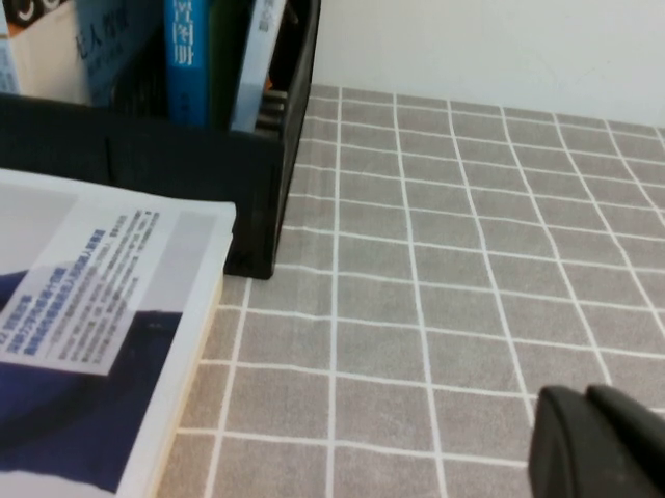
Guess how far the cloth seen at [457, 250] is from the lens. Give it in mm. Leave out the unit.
411
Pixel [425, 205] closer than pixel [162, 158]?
nope
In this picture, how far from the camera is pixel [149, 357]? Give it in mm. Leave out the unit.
251
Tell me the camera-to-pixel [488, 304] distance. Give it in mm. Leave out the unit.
374
